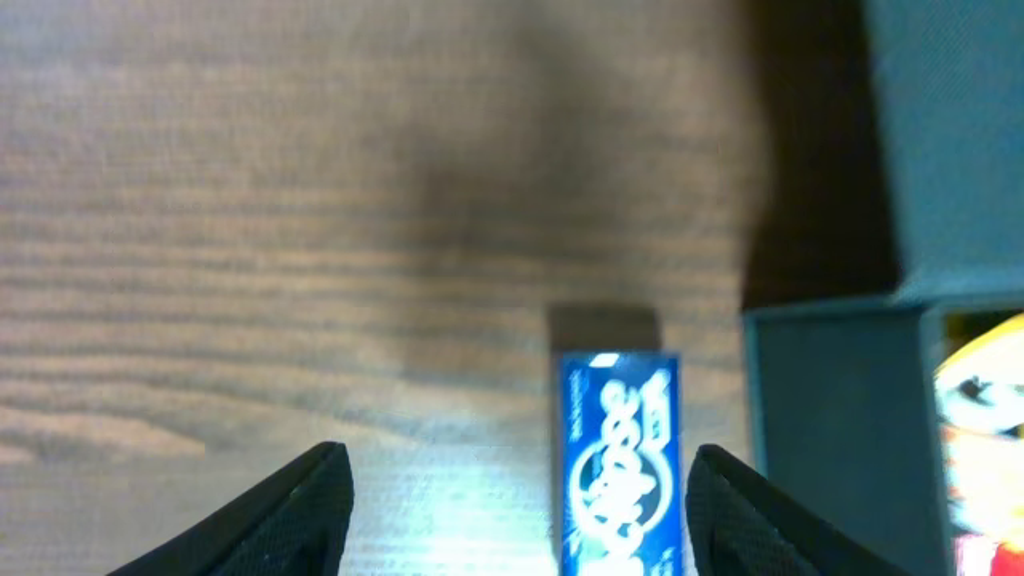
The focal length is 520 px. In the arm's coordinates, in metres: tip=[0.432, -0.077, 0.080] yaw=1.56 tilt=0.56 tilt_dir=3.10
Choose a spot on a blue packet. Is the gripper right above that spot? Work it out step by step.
Blue packet: pixel (620, 384)
Spot straight below the gripper: (507, 411)
Gap right in the image ~ 0.034 m
Gap up in the image ~ 0.011 m
Image right, in the arm's axes = (cos(yaw), sin(yaw)) = (cos(1.56), sin(1.56)) = (0.011, 1.000)
Image up, in the arm's axes = (-sin(yaw), cos(yaw)) = (-1.000, 0.011)
Move = gap right * image right + gap up * image up = 0.034 * (0.011, 1.000) + 0.011 * (-1.000, 0.011) = (-0.011, 0.034) m
Goal = tip + move = (0.432, -0.077) + (-0.011, 0.034) = (0.421, -0.043) m
Distance to move = sqrt((-0.011)**2 + 0.034**2) = 0.036 m
Lined up (within 0.02 m)? 0.036 >= 0.02, so no
